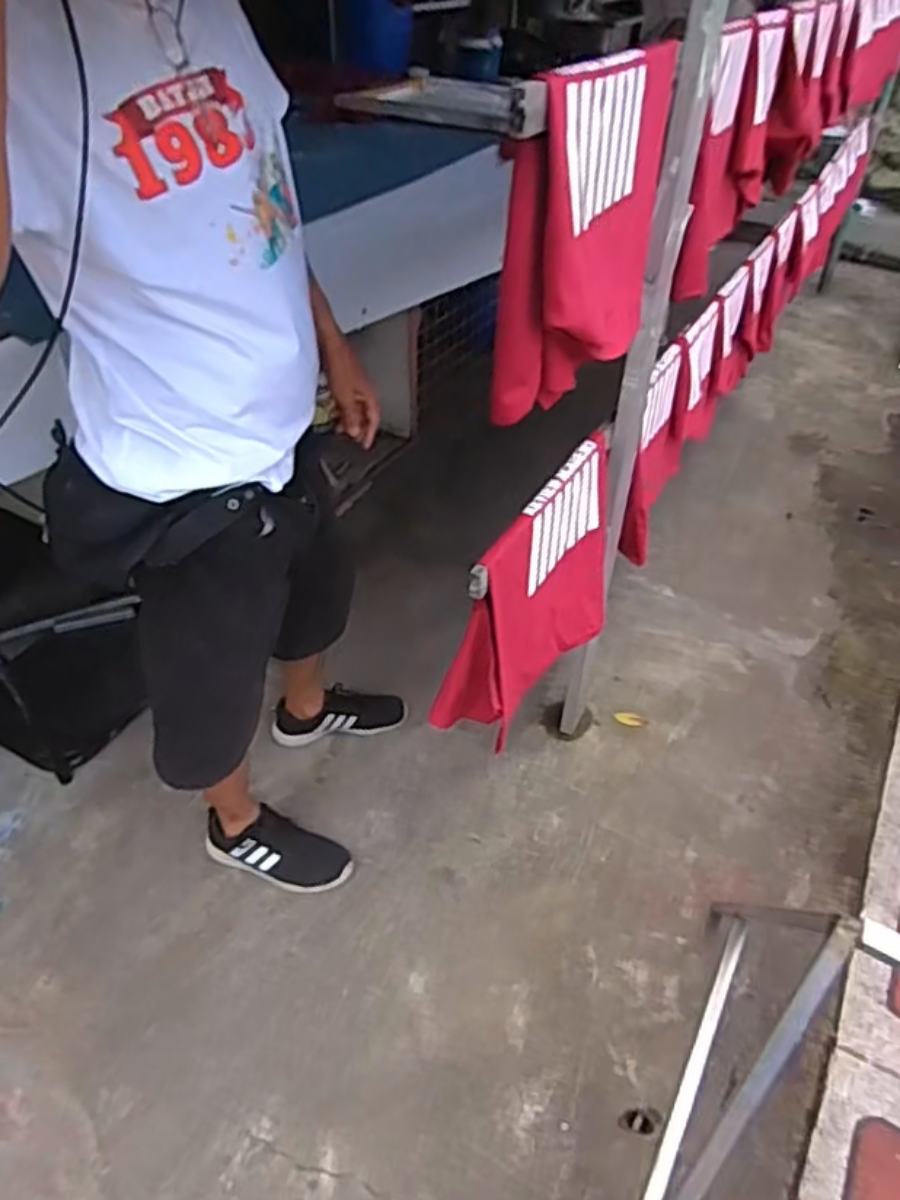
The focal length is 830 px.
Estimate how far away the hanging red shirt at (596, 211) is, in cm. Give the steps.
Opposite edges: (601, 57), (547, 409)
True span ≈ 41.1 cm
Span in the image = √((601 - 547)² + (409 - 57)²) = 356 px
Distance = focal length · true span / span in the image = 830 · 41.1 / 356 = 95.8 cm
